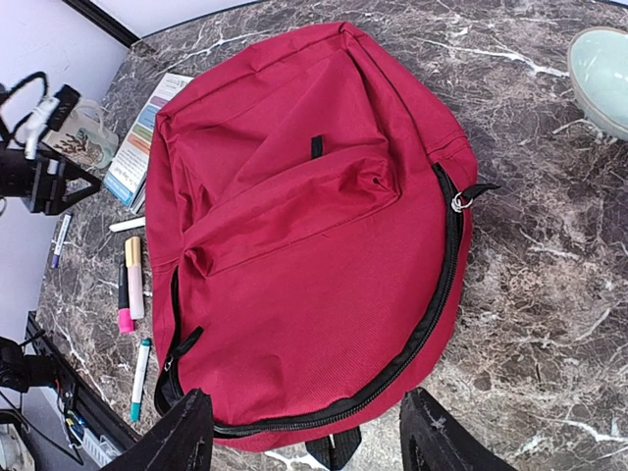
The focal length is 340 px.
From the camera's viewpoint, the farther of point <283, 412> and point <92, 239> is point <92, 239>.
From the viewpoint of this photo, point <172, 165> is 15.4 in away.
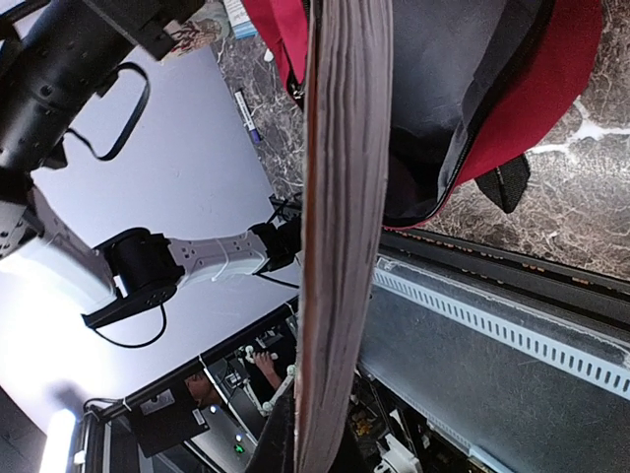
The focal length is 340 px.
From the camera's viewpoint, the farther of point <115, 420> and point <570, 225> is point <115, 420>.
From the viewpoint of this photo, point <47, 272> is 9.2 in away.
